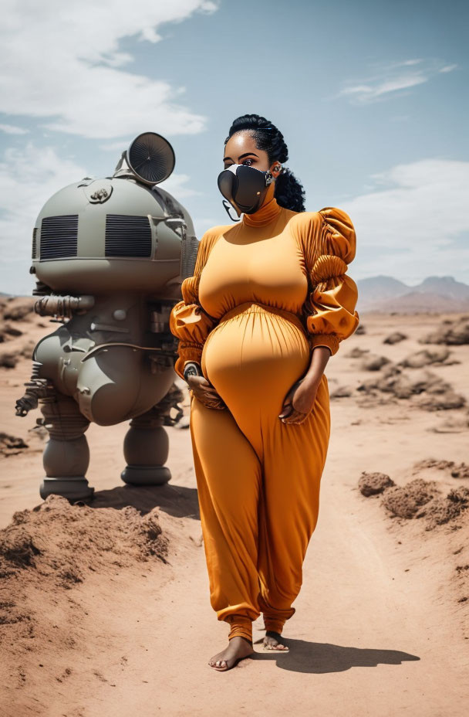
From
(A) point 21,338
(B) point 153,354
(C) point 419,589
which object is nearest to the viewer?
(C) point 419,589

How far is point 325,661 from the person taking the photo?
3.42 meters

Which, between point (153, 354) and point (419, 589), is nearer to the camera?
point (419, 589)

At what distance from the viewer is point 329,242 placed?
3471 mm

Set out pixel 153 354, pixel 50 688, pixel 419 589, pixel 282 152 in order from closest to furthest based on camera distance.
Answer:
pixel 50 688
pixel 282 152
pixel 419 589
pixel 153 354

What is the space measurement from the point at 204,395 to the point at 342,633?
1.48m

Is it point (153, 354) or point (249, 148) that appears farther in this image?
point (153, 354)

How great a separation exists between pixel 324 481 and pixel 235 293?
4177mm

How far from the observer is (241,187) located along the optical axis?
3.52 meters

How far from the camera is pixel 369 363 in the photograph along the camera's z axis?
16328mm

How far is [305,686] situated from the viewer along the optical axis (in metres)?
3.11

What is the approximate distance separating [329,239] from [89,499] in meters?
3.83

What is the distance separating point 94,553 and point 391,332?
1937 centimetres

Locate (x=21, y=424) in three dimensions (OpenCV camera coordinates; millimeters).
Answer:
(-3134, 969, 11070)

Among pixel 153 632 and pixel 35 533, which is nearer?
pixel 153 632

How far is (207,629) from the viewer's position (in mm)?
4012

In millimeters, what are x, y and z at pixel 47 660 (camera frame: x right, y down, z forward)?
(-836, 1347, 3369)

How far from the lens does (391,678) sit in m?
3.18

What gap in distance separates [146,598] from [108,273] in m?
2.55

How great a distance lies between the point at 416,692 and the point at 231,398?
143 cm

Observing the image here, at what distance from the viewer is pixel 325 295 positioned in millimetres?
3410

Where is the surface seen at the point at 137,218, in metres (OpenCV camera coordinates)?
(-0.76, -1.10, 5.90)

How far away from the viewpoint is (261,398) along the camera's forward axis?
3365 millimetres
